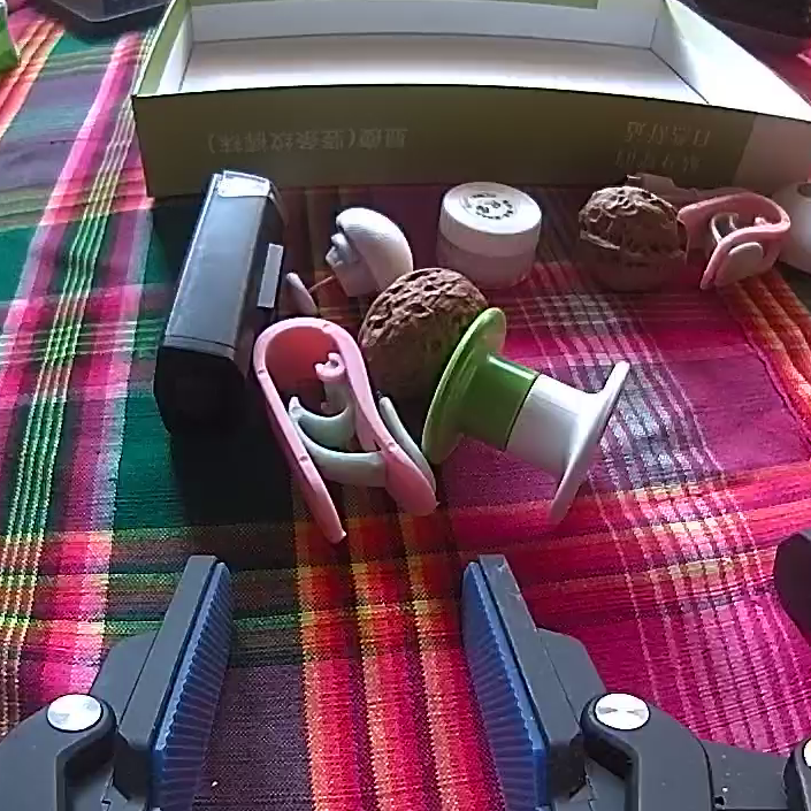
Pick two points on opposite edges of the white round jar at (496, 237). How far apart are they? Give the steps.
Physical size ≈ 2.7 cm
Endpoints: (437, 227), (538, 245)
Size in pixels = √((538 - 437)² + (245 - 227)²) = 103 px
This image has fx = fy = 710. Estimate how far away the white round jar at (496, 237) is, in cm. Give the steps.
Distance = focal length × physical size / size in pixels = 710 × 2.7 / 103 = 18.6 cm
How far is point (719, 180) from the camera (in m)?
0.214
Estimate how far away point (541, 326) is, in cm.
17.6
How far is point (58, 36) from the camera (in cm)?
33.5
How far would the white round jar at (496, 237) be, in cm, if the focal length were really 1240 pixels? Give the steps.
Distance = focal length × physical size / size in pixels = 1240 × 2.7 / 103 = 32.5 cm
